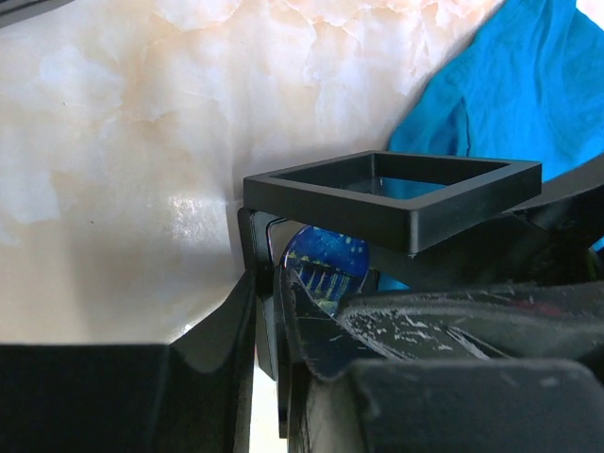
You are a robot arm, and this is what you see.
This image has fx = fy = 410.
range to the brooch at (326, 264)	159 mm
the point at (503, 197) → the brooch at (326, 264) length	66 mm
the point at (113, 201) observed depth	119 mm
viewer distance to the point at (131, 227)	124 mm
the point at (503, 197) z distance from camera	119 mm
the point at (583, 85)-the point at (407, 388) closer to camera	The point at (407, 388)
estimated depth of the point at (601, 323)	108 mm
